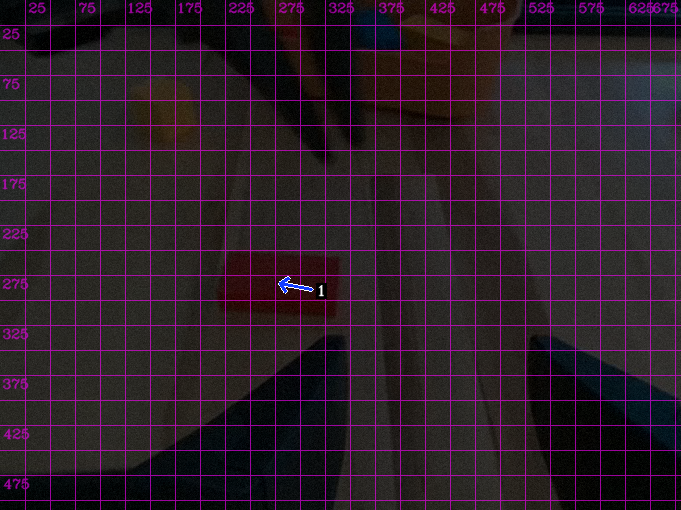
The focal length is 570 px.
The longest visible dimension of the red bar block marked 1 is 2.4 inches.
